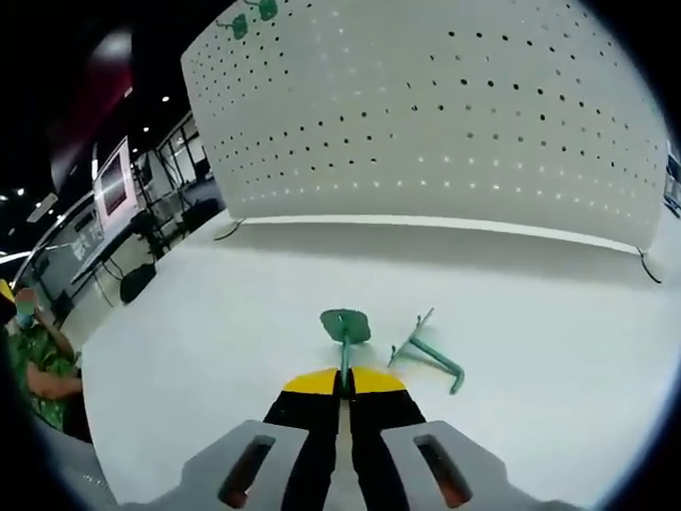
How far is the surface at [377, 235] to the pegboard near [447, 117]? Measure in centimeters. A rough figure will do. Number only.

15

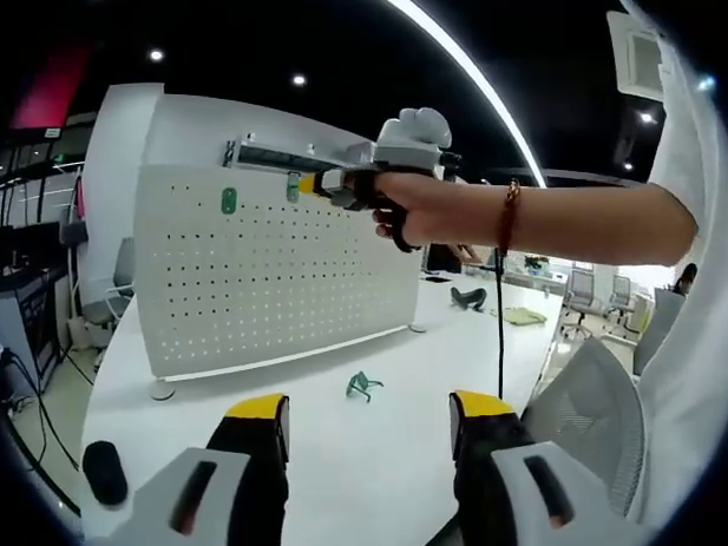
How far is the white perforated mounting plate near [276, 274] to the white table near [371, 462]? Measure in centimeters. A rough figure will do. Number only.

35

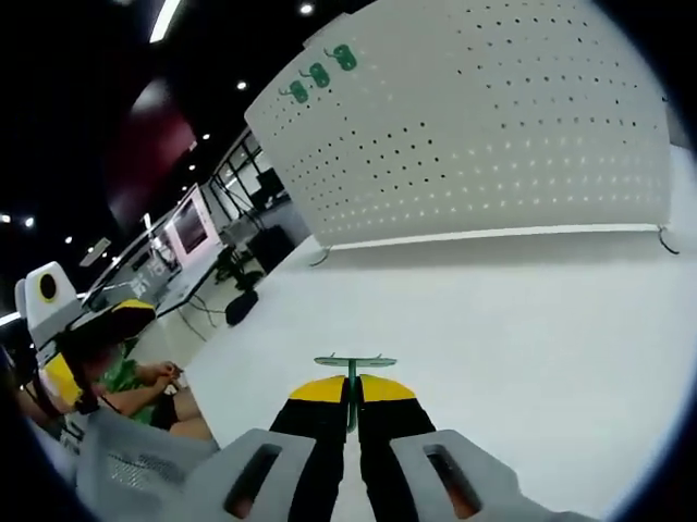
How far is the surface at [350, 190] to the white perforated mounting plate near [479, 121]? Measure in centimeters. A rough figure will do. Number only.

24

